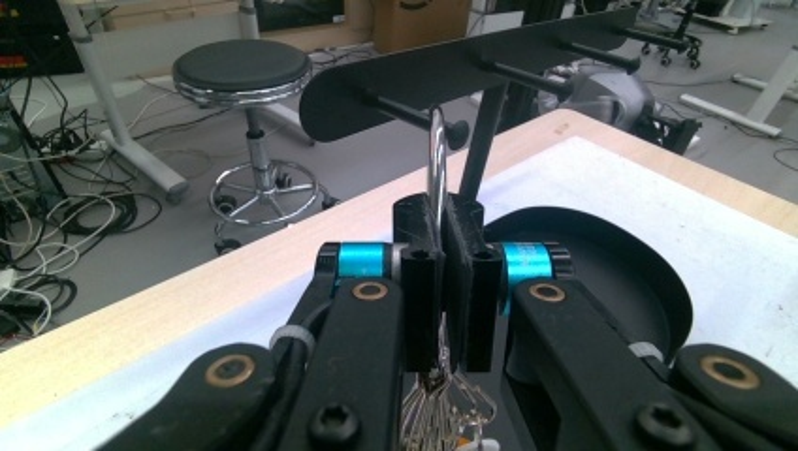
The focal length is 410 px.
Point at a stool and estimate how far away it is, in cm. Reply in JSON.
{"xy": [239, 72], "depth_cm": 90.2}
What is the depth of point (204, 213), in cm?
130.3
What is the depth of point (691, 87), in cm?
247.2
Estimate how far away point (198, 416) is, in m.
0.05
